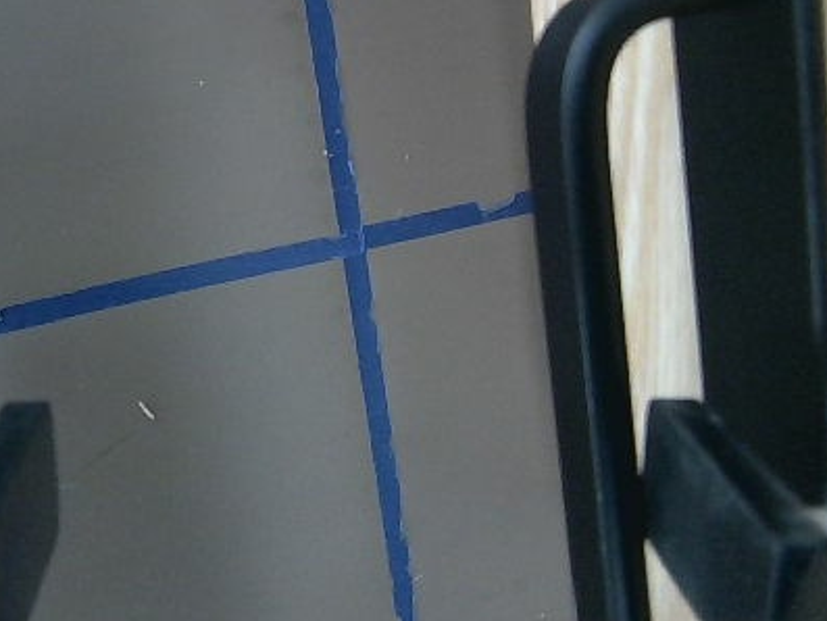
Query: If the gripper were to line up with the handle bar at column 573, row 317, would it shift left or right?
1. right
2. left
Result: 1
